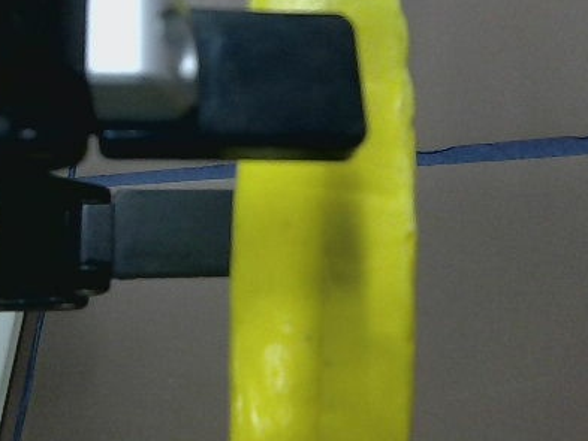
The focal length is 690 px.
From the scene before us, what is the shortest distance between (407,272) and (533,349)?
219 millimetres

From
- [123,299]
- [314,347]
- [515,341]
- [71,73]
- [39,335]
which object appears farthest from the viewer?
[39,335]

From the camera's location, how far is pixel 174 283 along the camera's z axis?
1.494 ft

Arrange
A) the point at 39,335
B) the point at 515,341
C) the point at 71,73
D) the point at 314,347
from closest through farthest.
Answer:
1. the point at 71,73
2. the point at 314,347
3. the point at 515,341
4. the point at 39,335

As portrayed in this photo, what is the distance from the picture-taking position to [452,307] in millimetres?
352

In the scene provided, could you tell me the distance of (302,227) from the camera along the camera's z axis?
0.13m

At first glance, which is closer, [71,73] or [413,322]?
[71,73]

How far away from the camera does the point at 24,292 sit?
0.17 metres

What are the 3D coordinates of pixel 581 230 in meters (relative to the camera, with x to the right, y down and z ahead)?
(0.131, 0.004, 0.328)

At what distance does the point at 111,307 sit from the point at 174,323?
0.06 metres

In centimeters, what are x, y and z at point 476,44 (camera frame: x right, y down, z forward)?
(9.9, -9.6, 37.9)

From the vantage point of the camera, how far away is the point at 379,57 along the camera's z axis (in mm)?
135

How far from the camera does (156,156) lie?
105 millimetres

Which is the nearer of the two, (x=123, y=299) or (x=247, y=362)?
(x=247, y=362)

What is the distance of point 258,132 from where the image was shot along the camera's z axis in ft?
0.35

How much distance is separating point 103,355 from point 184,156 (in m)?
0.40

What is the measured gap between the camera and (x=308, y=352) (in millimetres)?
125

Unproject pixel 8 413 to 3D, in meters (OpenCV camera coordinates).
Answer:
(-0.213, 0.144, 0.513)

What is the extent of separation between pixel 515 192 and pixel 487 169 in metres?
0.02

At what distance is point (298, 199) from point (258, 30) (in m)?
0.04

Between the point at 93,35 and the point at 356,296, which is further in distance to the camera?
the point at 356,296

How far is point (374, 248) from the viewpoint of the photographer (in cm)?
13.0

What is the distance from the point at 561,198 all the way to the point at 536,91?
0.189ft
